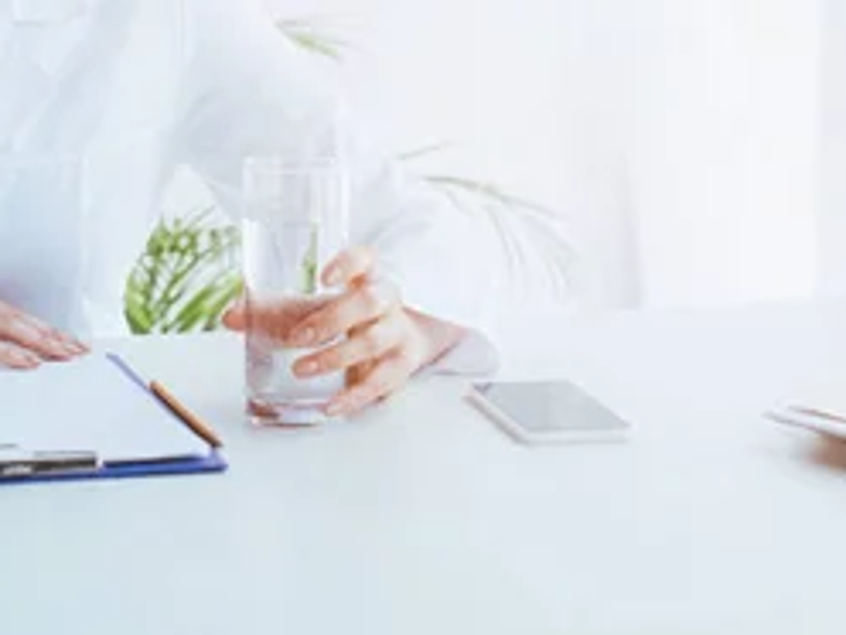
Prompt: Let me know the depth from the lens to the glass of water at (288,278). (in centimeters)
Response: 201.9 cm, roughly.

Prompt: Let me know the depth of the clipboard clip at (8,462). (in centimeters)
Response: 188.1 cm, roughly.

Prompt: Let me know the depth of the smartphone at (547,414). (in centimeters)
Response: 202.8 cm, roughly.

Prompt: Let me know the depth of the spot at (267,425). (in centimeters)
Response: 201.3 cm, roughly.

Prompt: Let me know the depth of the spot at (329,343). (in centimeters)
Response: 202.3 cm, roughly.

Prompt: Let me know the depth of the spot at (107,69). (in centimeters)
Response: 246.3 cm, roughly.

